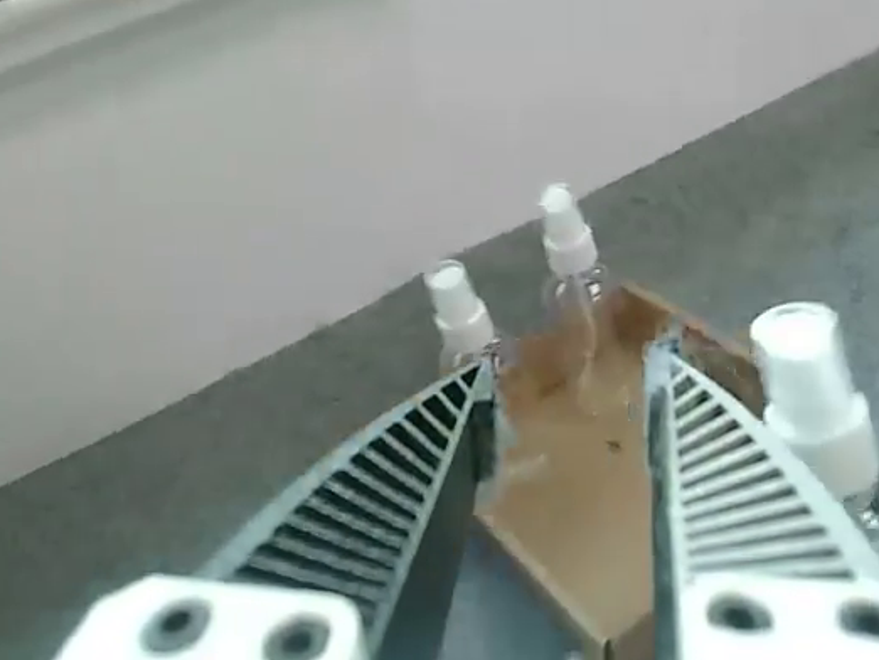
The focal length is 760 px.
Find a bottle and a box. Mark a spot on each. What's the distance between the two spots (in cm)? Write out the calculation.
Bottle: at (578, 285), depth ≈ 36.8 cm
Box: at (571, 516), depth ≈ 37.4 cm
Difference across the image ≈ 11.3 cm
Depth difference = 37.4 − 36.8 = 0.6 cm
Straight-line distance = √(difference across the image² + depth difference²) = √(11.3² + 0.6²) = 11.3 cm
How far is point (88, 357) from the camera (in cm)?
47.5
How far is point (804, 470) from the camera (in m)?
0.10
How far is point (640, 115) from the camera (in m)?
0.58
